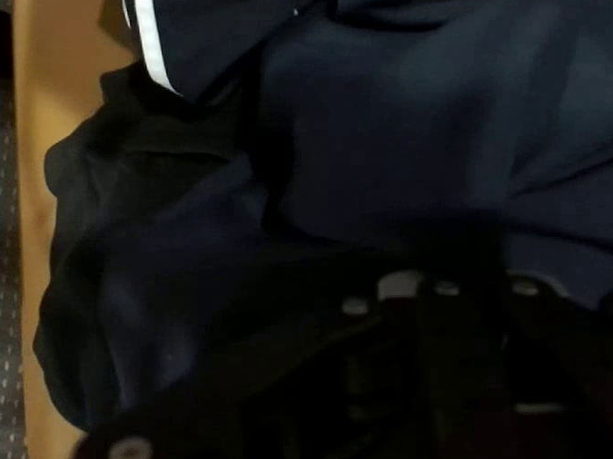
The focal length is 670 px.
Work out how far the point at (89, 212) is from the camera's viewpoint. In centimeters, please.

49.3 cm

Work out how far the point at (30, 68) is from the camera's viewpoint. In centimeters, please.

55.2 cm

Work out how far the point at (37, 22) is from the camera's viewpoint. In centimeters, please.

54.1 cm

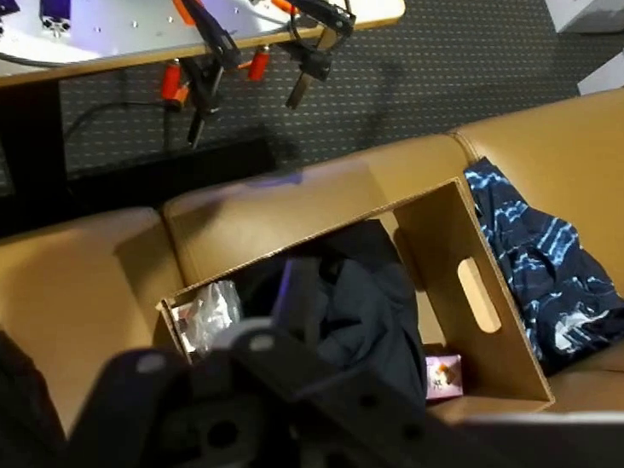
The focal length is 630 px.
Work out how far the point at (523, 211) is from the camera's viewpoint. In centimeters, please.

109.3 cm

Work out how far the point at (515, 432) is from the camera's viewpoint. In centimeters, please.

9.2 cm

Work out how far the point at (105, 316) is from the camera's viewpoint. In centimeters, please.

87.8 cm

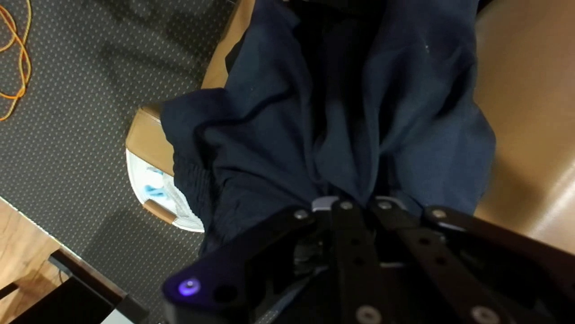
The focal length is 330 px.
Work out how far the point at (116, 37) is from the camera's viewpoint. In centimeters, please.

117.8 cm

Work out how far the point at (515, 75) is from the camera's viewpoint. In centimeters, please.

51.6 cm

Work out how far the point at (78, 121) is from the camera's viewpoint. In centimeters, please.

126.7 cm

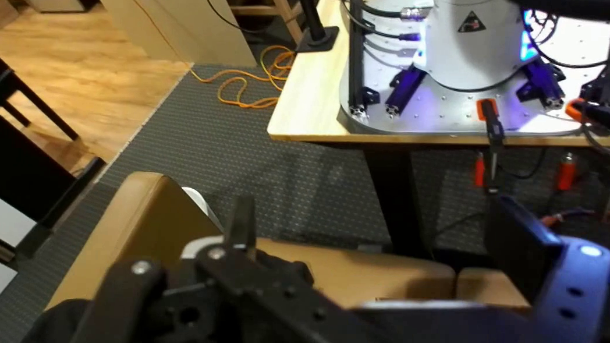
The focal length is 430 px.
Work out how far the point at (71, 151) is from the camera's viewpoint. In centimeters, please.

206.5 cm

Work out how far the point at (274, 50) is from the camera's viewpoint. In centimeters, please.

204.4 cm

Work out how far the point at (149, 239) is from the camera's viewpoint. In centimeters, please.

84.1 cm

